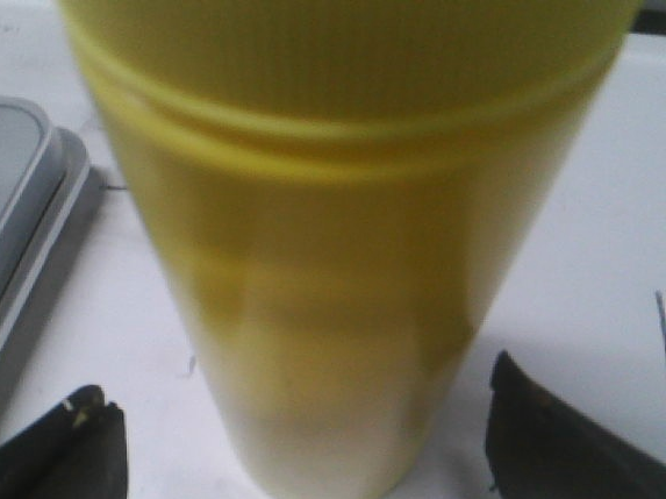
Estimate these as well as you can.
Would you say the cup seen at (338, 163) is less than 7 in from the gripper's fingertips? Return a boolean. True
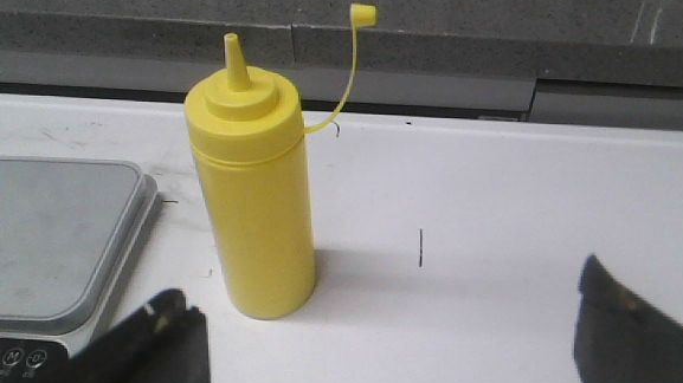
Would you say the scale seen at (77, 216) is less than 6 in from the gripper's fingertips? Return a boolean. False
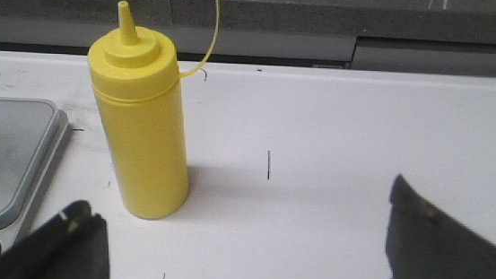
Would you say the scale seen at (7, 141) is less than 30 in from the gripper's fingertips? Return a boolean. True
